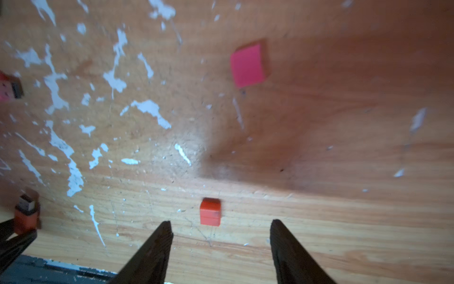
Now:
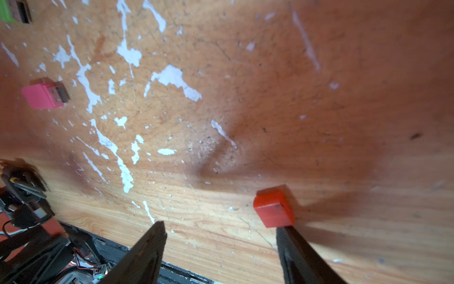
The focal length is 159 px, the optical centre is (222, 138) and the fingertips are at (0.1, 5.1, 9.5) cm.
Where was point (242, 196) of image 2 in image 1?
[189, 200]
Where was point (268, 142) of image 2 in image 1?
[213, 164]
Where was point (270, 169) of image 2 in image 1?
[212, 182]
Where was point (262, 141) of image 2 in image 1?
[209, 163]
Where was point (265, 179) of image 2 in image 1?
[207, 188]
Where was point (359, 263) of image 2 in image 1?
[257, 244]
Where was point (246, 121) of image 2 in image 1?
[200, 148]
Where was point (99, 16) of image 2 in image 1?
[92, 46]
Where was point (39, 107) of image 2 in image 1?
out of view
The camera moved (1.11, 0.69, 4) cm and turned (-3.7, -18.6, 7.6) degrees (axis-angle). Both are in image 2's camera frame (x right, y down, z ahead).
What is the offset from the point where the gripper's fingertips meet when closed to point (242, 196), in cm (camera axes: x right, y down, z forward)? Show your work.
In image 1: (189, 200)
Lens distortion: small
Without the rotation = (189, 200) rotated by (3.7, 18.6, -7.6) degrees = (249, 188)
Disparity in y = 188 - 196 = -8 px, too small to triangulate
Depth: about 10.0 cm
Right of the camera: about 1.3 cm
Down from the camera: about 3.4 cm
Offset = (right, down, depth) - fingertips = (1.3, 3.4, 10.0) - (0.1, 5.1, 9.5) = (1.2, -1.7, 0.5) cm
Would closing now pinch that exact spot? maybe
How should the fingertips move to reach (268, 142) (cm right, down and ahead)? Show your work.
In image 1: (213, 164)
Lens distortion: small, but non-square pixels can throw off triangulation
Depth: about 7.9 cm
Right of the camera = (x - centre x) * depth / focal length = (268 - 222) * 7.9 / 159 = 2.3 cm
Down from the camera = (y - centre y) * depth / focal length = (142 - 138) * 7.9 / 159 = 0.2 cm
Offset = (right, down, depth) - fingertips = (2.3, 0.2, 7.9) - (0.1, 5.1, 9.5) = (2.2, -4.9, -1.6) cm
Would closing now pinch that exact spot? no
